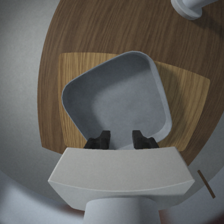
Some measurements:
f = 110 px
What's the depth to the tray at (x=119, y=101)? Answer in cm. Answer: 23.8 centimetres
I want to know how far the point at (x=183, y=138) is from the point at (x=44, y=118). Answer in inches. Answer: 16.9 inches
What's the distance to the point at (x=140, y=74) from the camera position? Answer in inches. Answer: 8.4 inches
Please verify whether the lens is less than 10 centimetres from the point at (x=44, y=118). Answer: No
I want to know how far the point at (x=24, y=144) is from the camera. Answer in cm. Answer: 147.4 centimetres
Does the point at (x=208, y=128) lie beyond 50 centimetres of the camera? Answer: No
